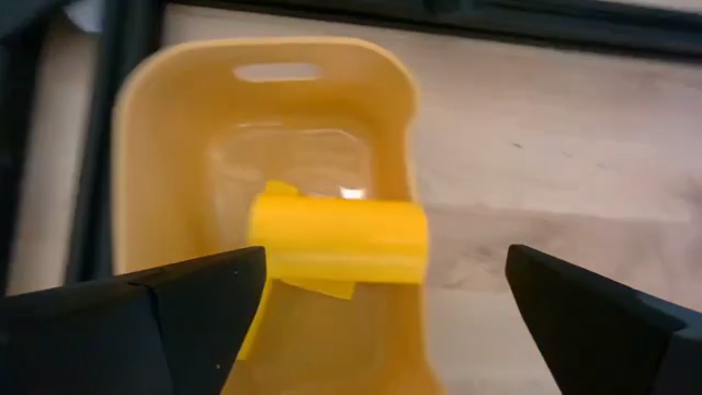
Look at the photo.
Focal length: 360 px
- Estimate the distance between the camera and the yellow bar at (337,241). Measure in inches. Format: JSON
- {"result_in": 5.4}
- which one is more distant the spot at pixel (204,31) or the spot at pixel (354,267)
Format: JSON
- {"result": "spot at pixel (204,31)"}
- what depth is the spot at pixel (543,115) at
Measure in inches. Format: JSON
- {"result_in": 7.8}
